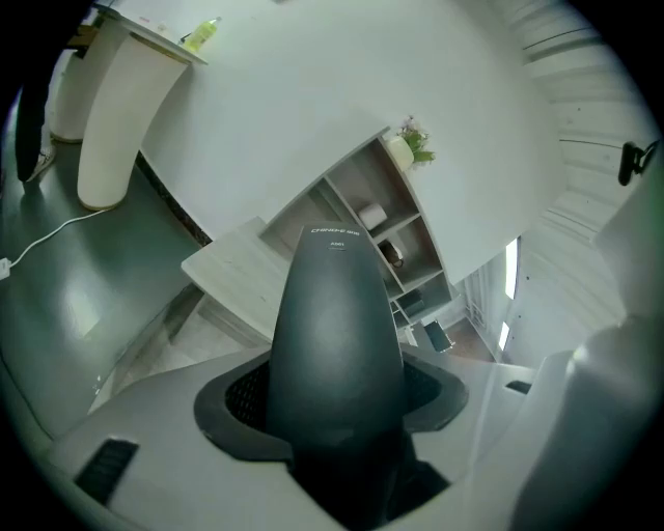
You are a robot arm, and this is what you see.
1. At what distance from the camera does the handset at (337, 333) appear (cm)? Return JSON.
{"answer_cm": 8.1}
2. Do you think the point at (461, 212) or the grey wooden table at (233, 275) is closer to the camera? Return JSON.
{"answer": "grey wooden table at (233, 275)"}
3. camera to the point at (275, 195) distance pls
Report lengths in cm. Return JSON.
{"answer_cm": 64.3}
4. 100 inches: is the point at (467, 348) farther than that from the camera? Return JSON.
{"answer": true}
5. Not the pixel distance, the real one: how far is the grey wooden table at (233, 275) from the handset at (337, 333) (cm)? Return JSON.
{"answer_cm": 40.7}
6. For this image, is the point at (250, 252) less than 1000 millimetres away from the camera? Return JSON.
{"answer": true}
